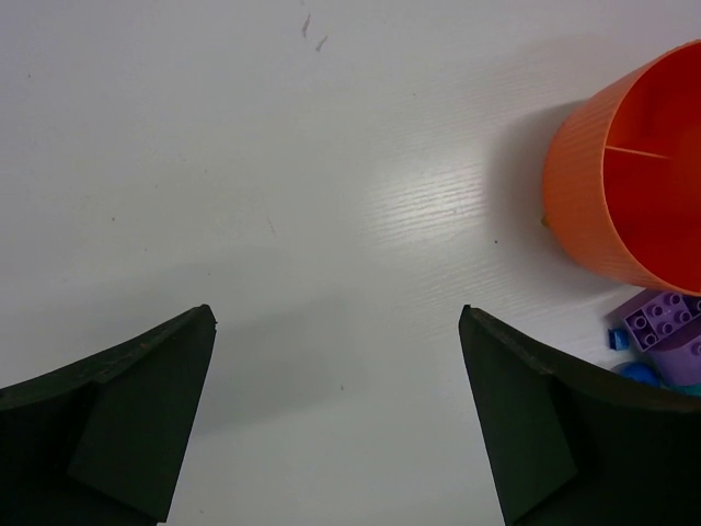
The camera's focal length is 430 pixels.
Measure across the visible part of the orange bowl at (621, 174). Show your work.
True span: about 12.3 cm
Opposite edges: (622, 78), (622, 281)
Span in pixels = 281 - 78 = 203 px
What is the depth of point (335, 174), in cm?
32.2
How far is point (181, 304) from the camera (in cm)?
32.0
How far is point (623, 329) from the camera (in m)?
0.338
